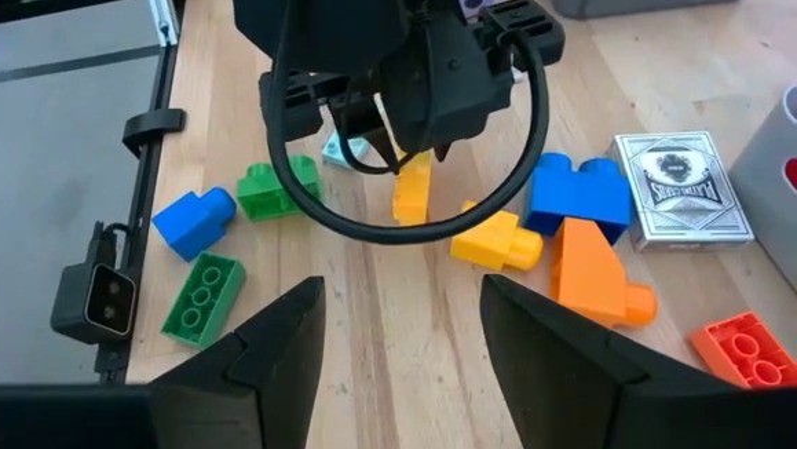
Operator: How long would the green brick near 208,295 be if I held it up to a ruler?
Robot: 6.4 cm.
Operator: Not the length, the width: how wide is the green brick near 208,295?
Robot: 3.7 cm.
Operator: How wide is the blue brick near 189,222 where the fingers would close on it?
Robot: 5.7 cm.
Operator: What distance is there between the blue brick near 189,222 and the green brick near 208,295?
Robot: 5.9 cm.
